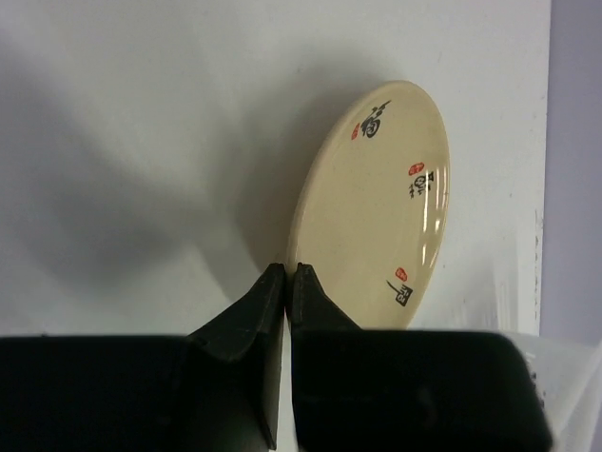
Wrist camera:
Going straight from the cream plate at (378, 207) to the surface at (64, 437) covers 18.7 cm.
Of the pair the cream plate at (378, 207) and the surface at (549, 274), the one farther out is the surface at (549, 274).
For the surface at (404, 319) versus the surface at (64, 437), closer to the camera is the surface at (64, 437).
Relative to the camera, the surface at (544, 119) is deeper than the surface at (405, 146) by 15.1 cm.
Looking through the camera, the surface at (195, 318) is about 17.6 cm away.
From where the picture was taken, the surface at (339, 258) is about 18.9 cm away.
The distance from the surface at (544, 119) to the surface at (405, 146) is 24.1 cm.
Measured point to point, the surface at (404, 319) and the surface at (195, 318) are 13.0 cm apart.
